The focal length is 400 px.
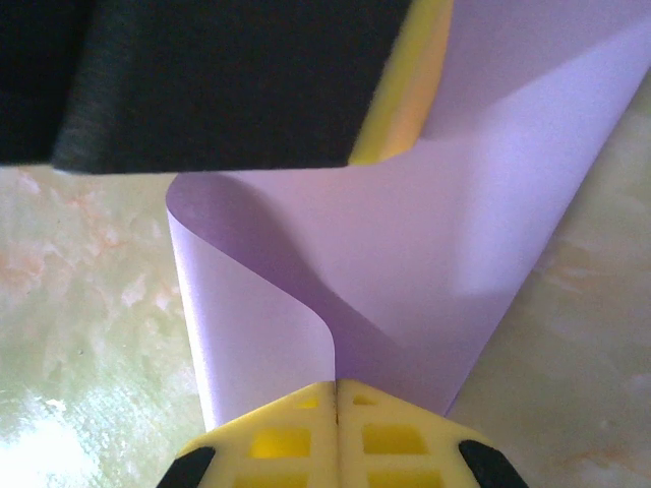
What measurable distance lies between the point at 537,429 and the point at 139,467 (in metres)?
0.129

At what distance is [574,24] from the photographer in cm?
7.7

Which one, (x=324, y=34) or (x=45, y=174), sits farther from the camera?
(x=45, y=174)

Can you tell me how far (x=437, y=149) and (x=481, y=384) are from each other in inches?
2.12

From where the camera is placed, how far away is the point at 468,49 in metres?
0.086

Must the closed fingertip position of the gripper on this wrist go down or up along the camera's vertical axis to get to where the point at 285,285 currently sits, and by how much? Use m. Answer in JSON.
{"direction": "up", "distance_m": 0.025}

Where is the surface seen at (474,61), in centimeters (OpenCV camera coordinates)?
(3.2, -4.0, 8.6)

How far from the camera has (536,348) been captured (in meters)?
0.083

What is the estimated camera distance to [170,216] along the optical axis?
128mm

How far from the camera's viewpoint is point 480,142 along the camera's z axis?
0.086 m

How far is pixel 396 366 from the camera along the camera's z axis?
96mm

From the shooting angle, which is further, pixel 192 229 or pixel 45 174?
pixel 45 174

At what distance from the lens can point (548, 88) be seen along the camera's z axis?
0.080m

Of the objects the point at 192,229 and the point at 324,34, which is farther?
the point at 192,229

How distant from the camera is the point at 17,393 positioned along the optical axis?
174 millimetres

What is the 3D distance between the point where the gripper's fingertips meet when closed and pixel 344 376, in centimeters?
1.0

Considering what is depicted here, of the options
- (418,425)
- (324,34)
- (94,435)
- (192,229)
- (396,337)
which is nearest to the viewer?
(324,34)

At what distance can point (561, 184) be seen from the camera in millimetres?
80

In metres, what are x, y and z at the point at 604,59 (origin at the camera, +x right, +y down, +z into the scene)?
(0.053, -0.036, 0.076)

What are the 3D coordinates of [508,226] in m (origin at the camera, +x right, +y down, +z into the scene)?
(0.038, -0.004, 0.084)

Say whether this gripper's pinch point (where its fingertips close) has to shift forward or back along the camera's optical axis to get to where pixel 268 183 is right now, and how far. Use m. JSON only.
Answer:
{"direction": "forward", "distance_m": 0.019}

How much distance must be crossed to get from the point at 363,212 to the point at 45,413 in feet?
0.534

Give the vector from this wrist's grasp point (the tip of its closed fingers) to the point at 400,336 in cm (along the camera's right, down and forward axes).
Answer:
(1.6, -1.4, 0.3)

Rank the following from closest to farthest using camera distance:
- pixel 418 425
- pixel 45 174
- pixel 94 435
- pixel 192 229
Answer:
pixel 418 425 → pixel 192 229 → pixel 94 435 → pixel 45 174

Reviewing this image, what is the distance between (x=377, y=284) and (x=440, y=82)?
1.93 inches

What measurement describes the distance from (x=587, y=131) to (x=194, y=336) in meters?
0.118

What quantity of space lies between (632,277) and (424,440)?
52 millimetres
